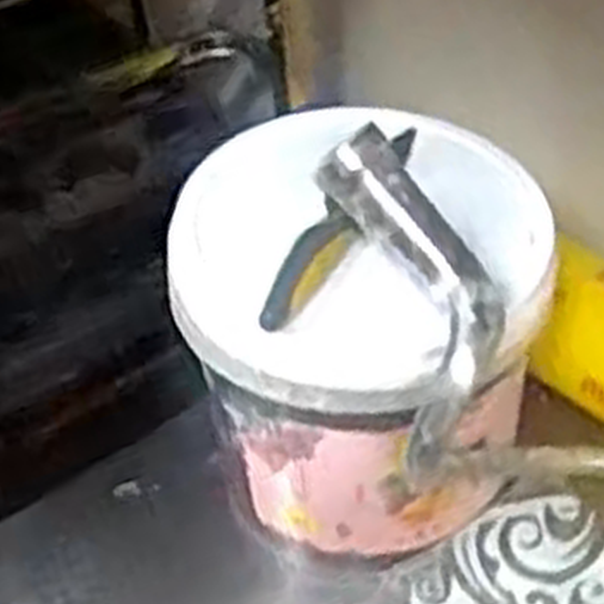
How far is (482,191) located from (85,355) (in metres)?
0.415

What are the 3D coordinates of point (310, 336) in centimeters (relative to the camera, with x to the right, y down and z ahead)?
(0.5, 1.8, 68.8)

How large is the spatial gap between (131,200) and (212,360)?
317mm

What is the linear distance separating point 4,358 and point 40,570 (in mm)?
233

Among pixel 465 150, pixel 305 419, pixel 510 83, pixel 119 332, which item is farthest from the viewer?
pixel 119 332

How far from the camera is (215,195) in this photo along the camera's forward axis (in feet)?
2.295

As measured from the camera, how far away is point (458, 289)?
0.601m

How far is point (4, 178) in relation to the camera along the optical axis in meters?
0.908

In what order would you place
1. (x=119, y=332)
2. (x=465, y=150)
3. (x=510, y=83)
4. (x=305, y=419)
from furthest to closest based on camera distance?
1. (x=119, y=332)
2. (x=510, y=83)
3. (x=465, y=150)
4. (x=305, y=419)

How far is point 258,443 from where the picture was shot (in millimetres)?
694

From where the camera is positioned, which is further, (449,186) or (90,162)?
(90,162)

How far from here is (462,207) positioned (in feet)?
2.356

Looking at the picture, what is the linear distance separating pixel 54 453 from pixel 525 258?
503 millimetres

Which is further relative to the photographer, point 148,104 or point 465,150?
point 148,104

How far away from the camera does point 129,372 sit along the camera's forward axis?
40.83 inches

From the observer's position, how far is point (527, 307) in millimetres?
635

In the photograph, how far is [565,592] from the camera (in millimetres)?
735

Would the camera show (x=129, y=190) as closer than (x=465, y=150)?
No

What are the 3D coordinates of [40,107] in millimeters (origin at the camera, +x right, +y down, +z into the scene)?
(-180, -135, 913)

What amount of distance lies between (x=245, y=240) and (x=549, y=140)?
12.53 inches

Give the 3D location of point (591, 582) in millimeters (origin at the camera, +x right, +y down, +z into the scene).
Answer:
(165, 160, 737)

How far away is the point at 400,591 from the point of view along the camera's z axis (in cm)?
71.6
